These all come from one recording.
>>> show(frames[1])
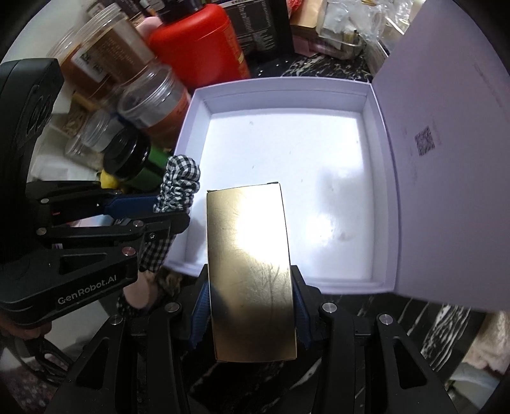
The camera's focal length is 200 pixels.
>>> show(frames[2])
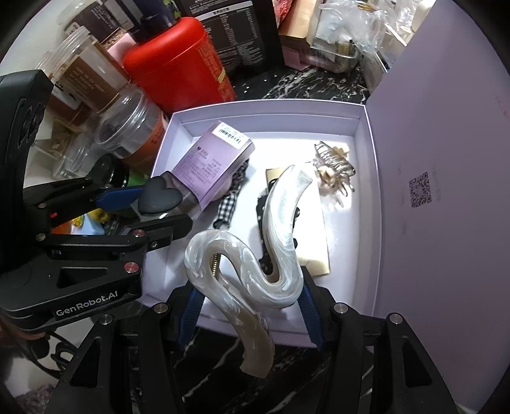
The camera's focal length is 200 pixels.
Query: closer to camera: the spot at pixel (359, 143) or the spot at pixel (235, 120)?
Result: the spot at pixel (359, 143)
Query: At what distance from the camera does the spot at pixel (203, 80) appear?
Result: 17.8 cm
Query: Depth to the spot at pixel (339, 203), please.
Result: 19.0 cm
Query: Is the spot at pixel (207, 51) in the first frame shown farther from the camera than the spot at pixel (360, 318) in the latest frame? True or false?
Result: true
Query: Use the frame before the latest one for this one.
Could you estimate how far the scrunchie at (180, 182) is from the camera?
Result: 13.8 cm
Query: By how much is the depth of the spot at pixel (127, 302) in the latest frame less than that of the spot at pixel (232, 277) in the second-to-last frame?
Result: 3.0 cm
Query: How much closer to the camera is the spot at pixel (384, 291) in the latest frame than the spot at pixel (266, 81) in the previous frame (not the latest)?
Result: 8.5 cm
